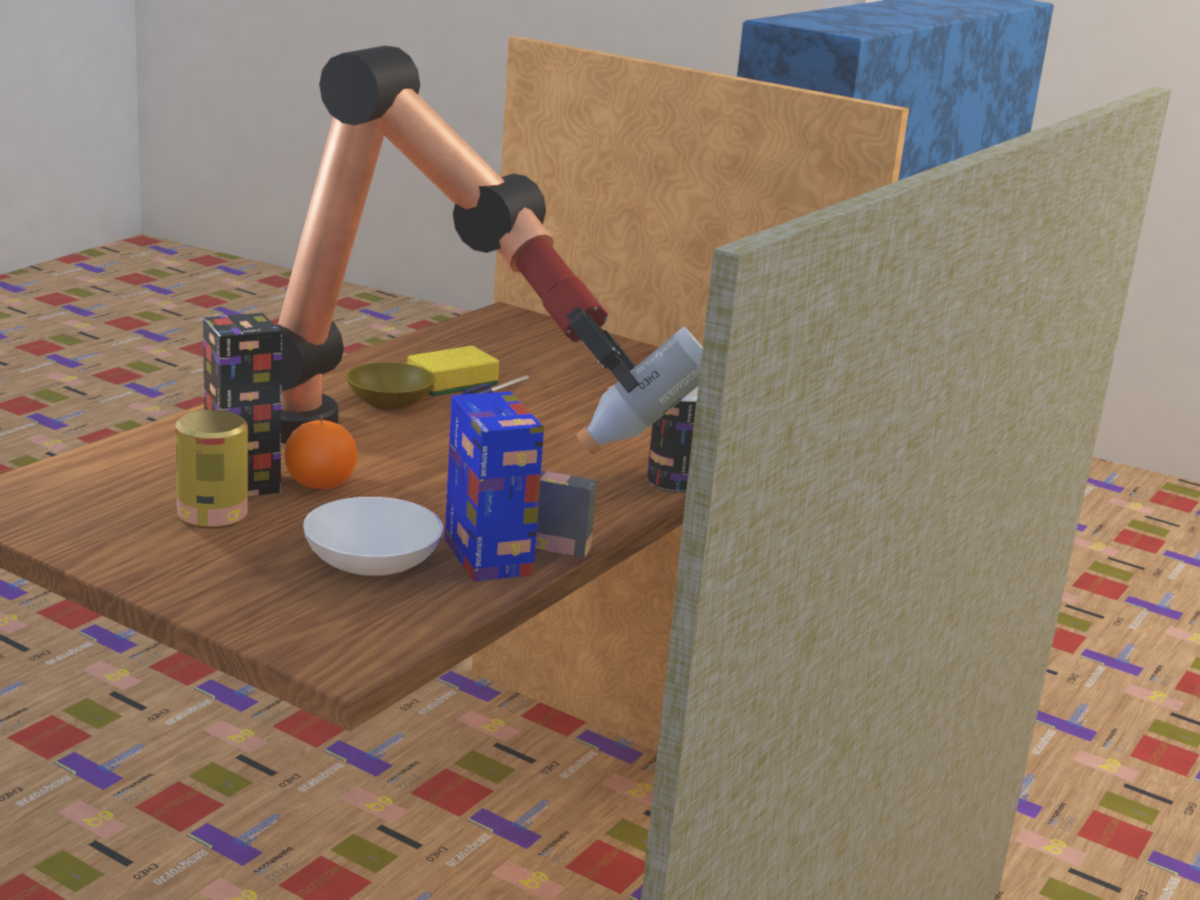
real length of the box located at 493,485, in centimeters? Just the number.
19
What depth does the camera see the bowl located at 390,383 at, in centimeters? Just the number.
213
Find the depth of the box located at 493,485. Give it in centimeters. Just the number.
162
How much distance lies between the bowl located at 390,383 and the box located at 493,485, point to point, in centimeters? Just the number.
56
